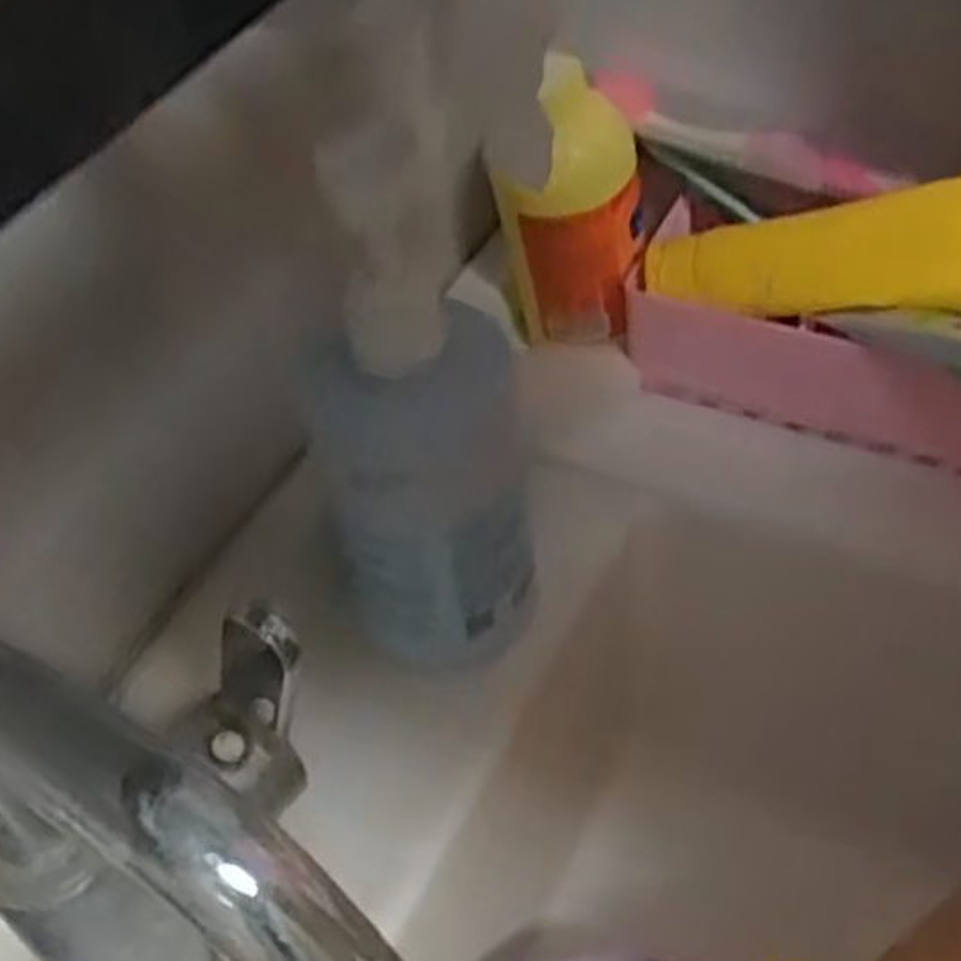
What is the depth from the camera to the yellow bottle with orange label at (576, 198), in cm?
52.8
